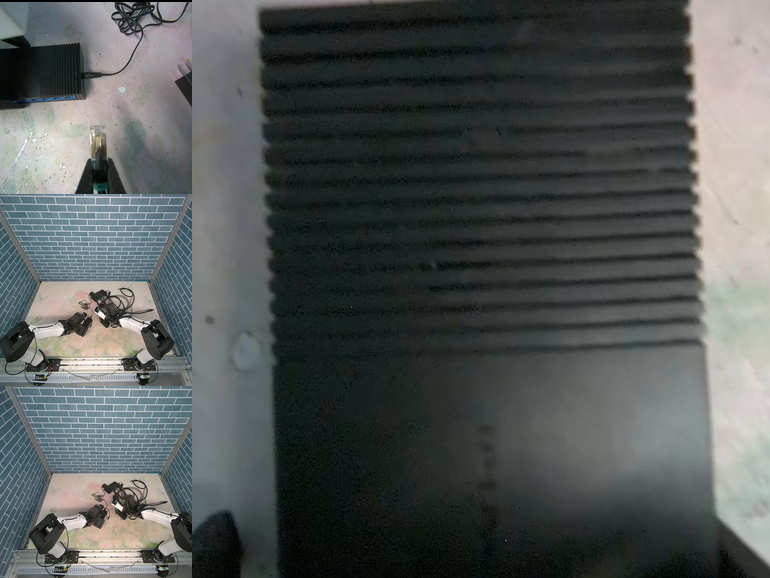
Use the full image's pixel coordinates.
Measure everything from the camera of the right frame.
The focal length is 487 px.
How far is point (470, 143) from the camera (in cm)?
7.4
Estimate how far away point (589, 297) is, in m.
0.07
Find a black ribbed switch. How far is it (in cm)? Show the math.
Position in the image: (480, 193)
Edges: (273, 328), (700, 312)
Size in pixels = sqrt((700 - 273)^2 + (328 - 312)^2) = 427 px
Actual size: about 6.3 cm
Distance = focal length * actual size / size in pixels = 487 * 6.3 / 427 = 7.2 cm
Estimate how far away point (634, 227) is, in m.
0.07
